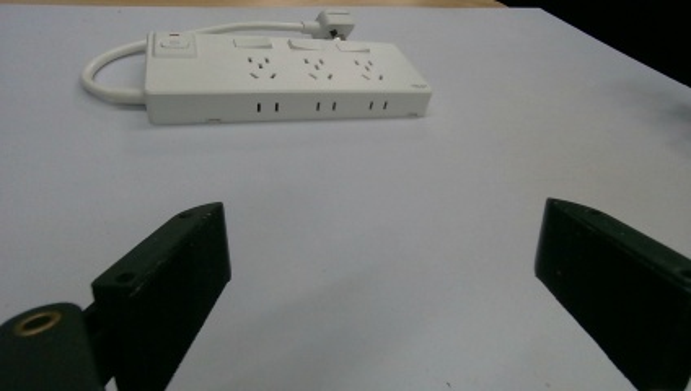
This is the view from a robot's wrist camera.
strip pixel ... (284, 77)
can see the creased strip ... no
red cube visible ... no
